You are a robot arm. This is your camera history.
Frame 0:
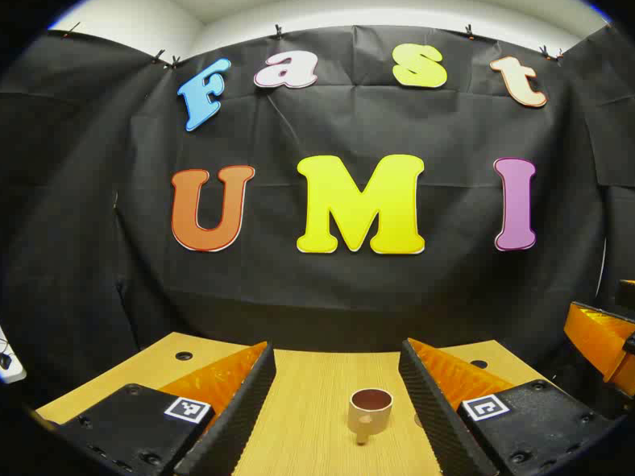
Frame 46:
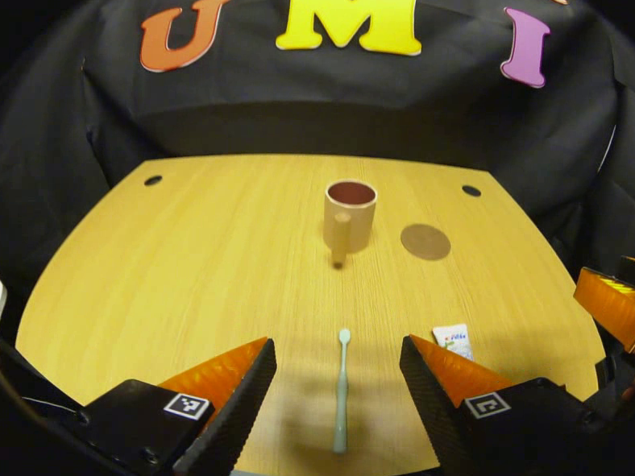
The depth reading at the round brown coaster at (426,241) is forty-two centimetres.
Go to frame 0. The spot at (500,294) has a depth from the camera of sixty-four centimetres.
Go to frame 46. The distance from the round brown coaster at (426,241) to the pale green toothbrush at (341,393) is thirty-one centimetres.
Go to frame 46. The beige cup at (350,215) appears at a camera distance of thirty-five centimetres.
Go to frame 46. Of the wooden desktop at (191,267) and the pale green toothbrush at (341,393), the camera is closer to the pale green toothbrush.
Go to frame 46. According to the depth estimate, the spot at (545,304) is twenty-nine centimetres from the camera.
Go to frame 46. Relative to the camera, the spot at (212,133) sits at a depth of seventy-two centimetres.
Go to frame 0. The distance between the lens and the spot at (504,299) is sixty-three centimetres.
